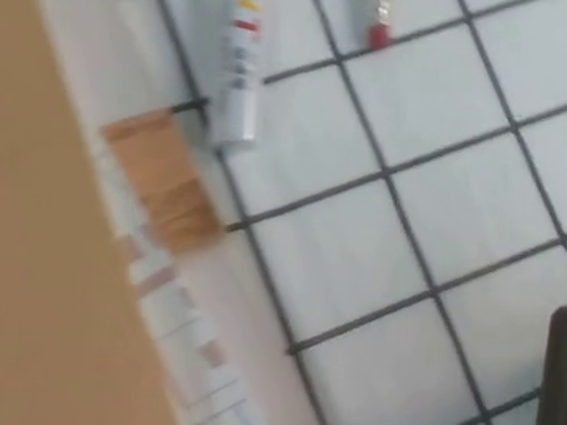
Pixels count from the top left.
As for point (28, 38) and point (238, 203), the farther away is point (238, 203).
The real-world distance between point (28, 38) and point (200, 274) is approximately 7.9 centimeters.
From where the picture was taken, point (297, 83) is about 29.1 centimeters away.
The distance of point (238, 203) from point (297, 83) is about 4.3 centimeters.
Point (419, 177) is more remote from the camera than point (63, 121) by 5.9 centimeters.
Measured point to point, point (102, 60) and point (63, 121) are 4.2 centimeters apart.
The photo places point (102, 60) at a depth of 27.1 centimeters.
